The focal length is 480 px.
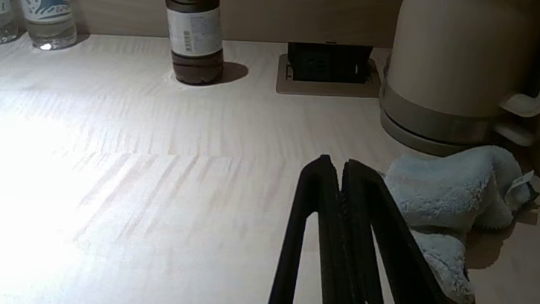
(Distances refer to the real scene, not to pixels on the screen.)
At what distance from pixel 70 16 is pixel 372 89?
430mm

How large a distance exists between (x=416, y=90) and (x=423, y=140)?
52 mm

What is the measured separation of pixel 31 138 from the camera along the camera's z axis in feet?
1.685

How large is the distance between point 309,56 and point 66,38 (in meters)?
0.344

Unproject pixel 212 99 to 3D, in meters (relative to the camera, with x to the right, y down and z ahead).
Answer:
(-0.068, -0.061, 0.592)

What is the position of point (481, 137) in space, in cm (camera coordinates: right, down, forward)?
(21.2, -1.5, 47.1)

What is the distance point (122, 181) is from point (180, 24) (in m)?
0.220

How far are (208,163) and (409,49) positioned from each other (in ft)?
0.746

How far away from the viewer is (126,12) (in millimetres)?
741

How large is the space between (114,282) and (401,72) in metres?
0.336

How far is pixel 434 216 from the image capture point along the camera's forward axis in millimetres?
344

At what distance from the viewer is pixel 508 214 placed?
38.3 cm

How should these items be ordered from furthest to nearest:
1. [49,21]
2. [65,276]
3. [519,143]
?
[49,21] → [519,143] → [65,276]

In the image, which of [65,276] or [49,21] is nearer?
[65,276]

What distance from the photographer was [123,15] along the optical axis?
744 millimetres

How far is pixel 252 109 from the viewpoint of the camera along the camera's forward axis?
0.572m

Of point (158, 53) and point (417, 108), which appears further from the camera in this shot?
point (158, 53)

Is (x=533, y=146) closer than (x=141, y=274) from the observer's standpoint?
No

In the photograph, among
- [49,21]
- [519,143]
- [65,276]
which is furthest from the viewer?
[49,21]

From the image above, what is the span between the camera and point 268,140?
1.691 feet

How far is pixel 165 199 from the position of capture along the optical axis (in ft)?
1.412

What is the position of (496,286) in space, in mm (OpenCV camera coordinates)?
(170, 101, 343)

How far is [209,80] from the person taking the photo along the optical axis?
623mm
